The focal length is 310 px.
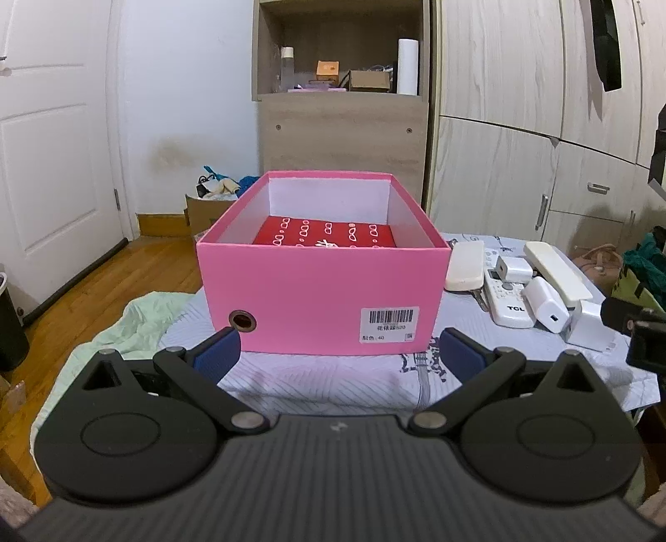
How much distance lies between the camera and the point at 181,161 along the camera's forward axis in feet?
4.145

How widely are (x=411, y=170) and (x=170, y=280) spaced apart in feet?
3.036

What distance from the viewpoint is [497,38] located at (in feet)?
1.938

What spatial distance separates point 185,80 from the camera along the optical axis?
3.592ft

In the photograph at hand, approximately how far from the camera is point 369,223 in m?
0.508

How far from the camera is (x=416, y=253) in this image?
23.6cm

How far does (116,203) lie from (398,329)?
1535 millimetres

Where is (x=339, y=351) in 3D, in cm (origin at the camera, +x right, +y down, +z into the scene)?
(0.2, 8.7, 28.1)

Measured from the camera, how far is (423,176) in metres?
0.820

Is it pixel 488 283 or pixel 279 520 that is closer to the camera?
pixel 279 520

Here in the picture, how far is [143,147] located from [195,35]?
59.3 centimetres

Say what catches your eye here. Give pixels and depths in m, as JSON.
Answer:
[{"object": "red packet", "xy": [329, 235], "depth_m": 0.474}, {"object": "open pink box", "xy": [320, 292], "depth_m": 0.251}, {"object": "green cloth", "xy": [137, 321], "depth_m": 0.732}]

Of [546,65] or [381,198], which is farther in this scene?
[546,65]

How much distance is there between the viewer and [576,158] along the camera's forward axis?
2.272 ft

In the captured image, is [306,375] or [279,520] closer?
[279,520]

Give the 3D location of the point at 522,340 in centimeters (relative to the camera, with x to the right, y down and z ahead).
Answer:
(20.5, 9.1, 29.2)

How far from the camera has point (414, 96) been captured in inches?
29.25

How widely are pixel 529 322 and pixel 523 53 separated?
75.0 cm
